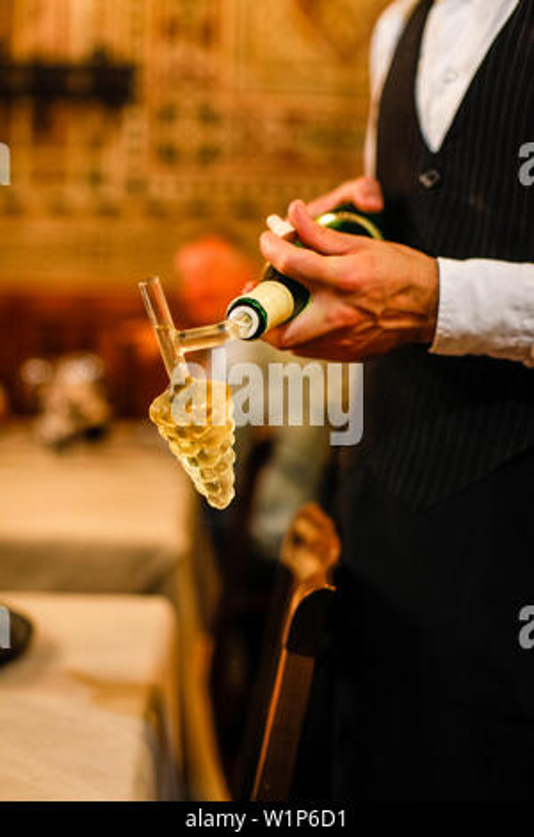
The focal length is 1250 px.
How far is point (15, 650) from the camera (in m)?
1.412
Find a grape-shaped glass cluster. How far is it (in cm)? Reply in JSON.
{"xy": [200, 435], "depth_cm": 106.2}
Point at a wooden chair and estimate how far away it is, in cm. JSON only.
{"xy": [289, 658], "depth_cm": 120.7}
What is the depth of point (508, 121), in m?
1.293
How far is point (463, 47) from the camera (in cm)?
135.1
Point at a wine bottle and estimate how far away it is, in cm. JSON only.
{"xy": [287, 289], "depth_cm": 111.1}
